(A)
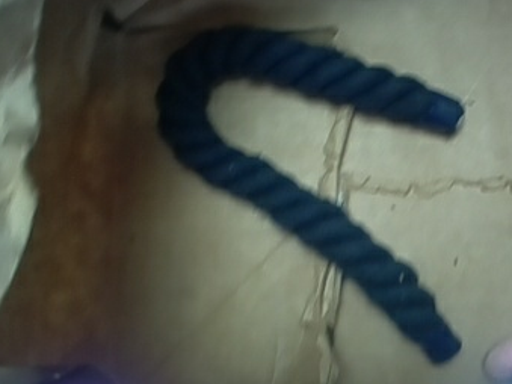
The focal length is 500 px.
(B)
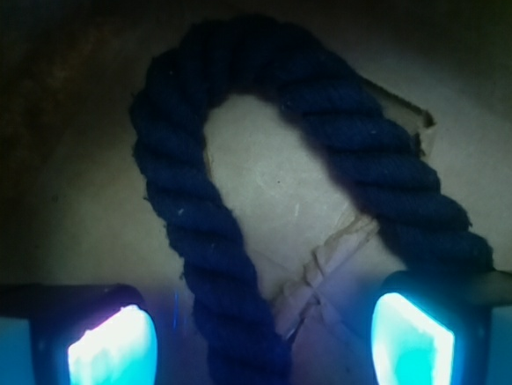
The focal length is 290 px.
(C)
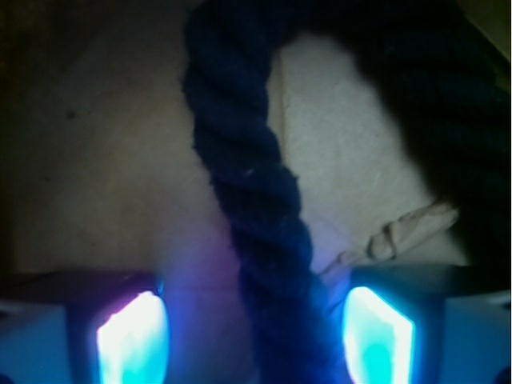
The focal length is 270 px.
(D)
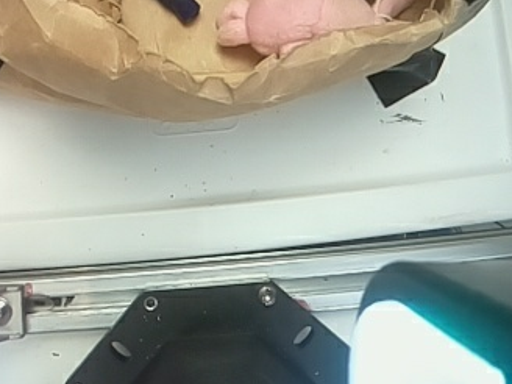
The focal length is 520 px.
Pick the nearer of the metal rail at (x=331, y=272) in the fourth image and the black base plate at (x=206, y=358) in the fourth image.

The black base plate.

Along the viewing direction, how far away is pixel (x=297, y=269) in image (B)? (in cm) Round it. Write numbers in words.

Eight centimetres.

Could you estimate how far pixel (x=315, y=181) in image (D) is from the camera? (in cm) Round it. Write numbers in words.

Thirty centimetres.

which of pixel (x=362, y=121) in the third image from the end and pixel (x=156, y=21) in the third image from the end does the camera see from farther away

Pixel (x=156, y=21) in the third image from the end.

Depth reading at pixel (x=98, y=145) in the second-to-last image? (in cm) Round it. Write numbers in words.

Ten centimetres.

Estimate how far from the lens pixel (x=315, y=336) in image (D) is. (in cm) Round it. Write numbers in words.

Twenty-eight centimetres.

